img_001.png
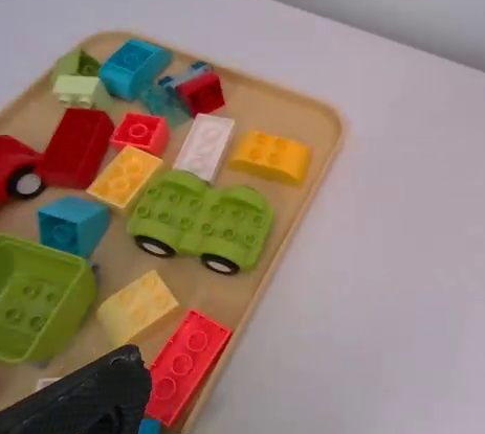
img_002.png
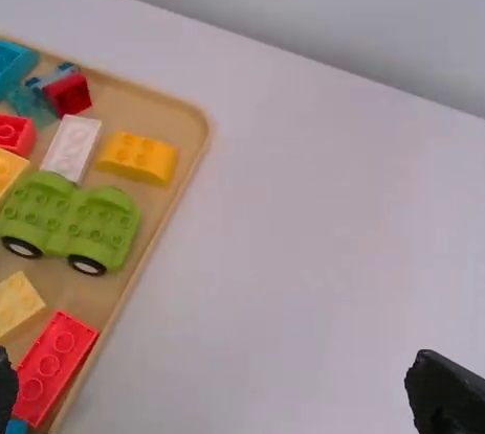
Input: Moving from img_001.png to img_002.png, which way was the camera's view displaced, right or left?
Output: Right
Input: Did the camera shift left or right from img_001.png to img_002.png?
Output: Right
